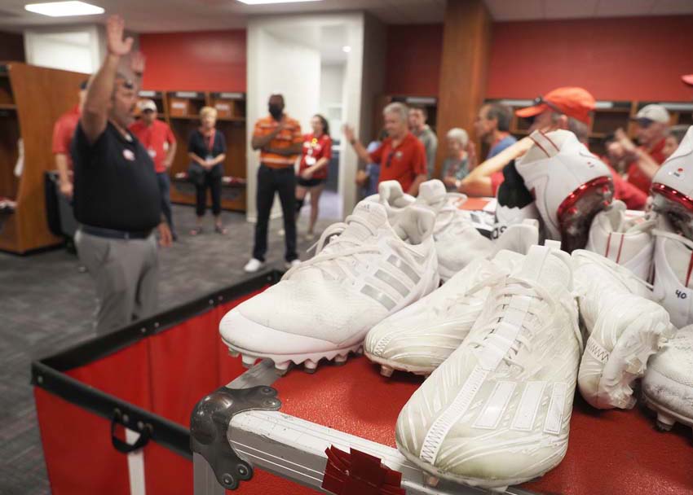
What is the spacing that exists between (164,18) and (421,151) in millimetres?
5454

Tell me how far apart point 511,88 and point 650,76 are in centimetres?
179

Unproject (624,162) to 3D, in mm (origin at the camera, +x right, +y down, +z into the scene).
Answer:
(1918, -587, 3312)

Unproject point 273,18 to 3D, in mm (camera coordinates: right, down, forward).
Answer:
(-1084, -3411, 7145)

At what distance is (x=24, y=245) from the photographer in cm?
502

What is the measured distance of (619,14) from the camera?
643cm

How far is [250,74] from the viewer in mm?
7441

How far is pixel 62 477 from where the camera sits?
137 cm

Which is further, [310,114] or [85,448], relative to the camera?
[310,114]

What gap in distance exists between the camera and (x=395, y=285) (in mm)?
810

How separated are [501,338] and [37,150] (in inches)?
224

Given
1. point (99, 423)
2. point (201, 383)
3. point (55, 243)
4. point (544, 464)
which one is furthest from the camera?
point (55, 243)

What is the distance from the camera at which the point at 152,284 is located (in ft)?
8.44

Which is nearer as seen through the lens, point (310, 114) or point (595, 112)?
point (595, 112)

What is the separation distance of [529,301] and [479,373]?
0.14 meters

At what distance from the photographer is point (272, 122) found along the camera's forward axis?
191 inches

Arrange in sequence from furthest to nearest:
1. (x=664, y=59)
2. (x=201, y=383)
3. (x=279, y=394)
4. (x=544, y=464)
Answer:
(x=664, y=59)
(x=201, y=383)
(x=279, y=394)
(x=544, y=464)

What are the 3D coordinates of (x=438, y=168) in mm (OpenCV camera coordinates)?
(1294, -1122, 6785)

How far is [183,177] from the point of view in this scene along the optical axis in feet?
28.5

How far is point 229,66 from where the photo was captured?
866 cm

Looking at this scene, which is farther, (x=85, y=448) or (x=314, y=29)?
(x=314, y=29)

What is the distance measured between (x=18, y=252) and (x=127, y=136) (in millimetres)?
3610

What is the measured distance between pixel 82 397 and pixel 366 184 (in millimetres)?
4217
